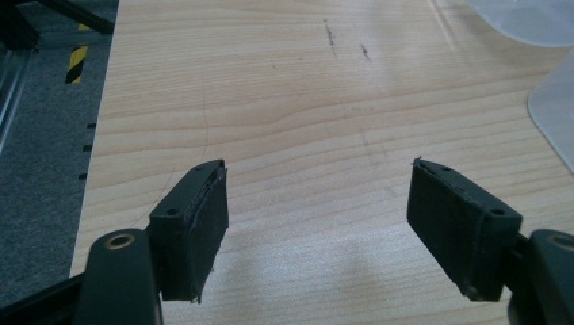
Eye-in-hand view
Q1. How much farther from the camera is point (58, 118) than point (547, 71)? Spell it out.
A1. Thirty-two inches

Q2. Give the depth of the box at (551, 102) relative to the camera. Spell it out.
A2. Seven inches

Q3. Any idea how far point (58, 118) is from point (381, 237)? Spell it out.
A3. Forty-seven inches

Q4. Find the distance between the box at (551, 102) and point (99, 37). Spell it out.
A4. Fifty-eight inches

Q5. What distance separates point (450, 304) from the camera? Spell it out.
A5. Five inches

